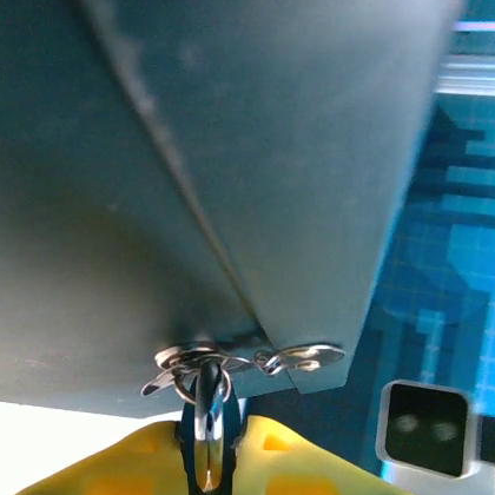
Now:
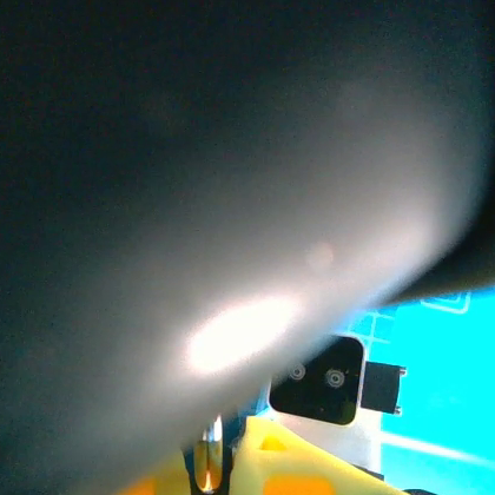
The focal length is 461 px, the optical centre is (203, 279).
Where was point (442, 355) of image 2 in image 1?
out of view
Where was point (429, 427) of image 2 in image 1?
out of view
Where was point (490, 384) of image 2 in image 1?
out of view
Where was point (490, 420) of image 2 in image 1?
out of view
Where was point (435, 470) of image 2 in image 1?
out of view
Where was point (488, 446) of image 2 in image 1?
out of view
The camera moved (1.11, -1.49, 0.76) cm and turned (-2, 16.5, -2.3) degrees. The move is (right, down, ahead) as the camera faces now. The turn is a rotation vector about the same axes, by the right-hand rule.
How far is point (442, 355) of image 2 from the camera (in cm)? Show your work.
Match in image 1: out of view, so can't triangulate
Estimated depth ≈ 69.4 cm
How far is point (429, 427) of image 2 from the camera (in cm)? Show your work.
Match in image 1: out of view, so can't triangulate
Estimated depth ≈ 68.2 cm
